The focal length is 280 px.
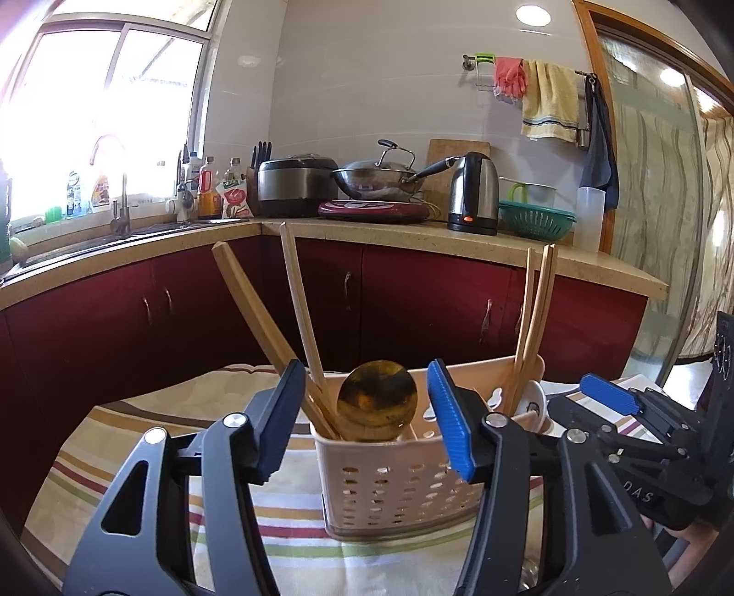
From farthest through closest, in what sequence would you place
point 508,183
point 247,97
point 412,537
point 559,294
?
point 247,97 > point 508,183 > point 559,294 > point 412,537

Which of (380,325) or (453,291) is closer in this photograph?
(453,291)

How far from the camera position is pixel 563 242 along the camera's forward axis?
0.81 metres

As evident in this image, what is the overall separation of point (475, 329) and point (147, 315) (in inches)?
30.07

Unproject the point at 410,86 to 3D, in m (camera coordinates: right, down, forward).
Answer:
(0.194, -0.938, 1.000)

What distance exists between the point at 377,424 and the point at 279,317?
2.696ft

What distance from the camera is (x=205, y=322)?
2.238 ft

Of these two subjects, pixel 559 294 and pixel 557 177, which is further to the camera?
pixel 557 177

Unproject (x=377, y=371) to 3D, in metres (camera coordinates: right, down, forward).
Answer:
(0.005, 0.035, 0.127)

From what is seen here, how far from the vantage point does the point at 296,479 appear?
23.3cm

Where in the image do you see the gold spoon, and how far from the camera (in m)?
(377, 401), 0.125 m

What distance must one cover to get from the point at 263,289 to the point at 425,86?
1.08 meters

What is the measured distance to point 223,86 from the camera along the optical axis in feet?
3.34

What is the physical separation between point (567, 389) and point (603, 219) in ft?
2.77

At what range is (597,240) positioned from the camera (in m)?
0.69

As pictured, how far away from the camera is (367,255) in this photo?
68.8cm

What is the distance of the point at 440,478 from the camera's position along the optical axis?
0.485 ft

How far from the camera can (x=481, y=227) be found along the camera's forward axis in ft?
2.30
